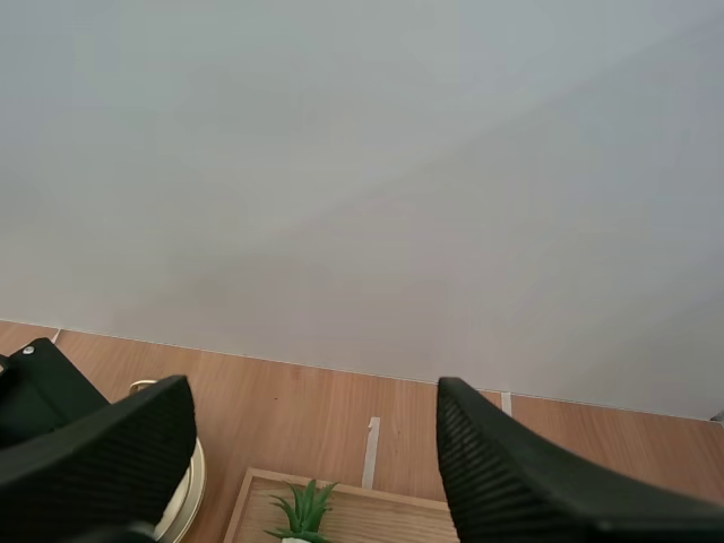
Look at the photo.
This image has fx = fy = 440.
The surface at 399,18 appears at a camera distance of 27 cm.
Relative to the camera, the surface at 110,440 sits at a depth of 8 cm.
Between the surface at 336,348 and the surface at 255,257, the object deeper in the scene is the surface at 336,348.
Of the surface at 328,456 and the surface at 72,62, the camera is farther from the surface at 328,456.
